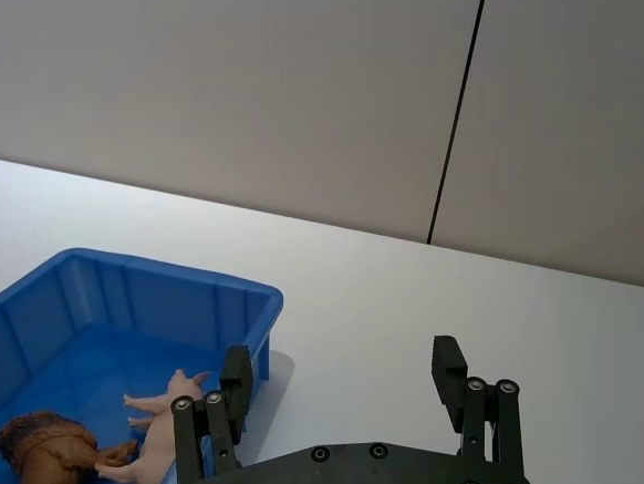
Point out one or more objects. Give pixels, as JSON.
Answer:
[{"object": "pink doll", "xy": [167, 443]}]

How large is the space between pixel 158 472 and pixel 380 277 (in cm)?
28.2

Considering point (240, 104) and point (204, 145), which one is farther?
point (204, 145)

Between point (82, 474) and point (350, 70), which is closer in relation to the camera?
point (82, 474)

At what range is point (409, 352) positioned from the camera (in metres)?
0.367

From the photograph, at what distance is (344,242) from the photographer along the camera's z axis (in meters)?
0.513

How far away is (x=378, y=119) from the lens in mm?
477

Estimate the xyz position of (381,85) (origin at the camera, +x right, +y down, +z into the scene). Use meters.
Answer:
(0.063, -0.165, 0.460)

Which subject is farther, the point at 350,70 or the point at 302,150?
the point at 302,150

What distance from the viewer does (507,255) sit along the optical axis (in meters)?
0.507

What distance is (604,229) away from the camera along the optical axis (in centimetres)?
46.1

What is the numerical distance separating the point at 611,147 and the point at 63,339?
1.713ft

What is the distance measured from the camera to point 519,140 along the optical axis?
44.5cm

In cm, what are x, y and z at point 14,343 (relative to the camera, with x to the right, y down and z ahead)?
(-20.9, 6.9, 29.7)

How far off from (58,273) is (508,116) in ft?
1.406

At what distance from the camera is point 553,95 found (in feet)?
1.367

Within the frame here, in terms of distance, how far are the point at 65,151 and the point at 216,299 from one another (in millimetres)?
442

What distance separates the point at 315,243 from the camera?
507 mm
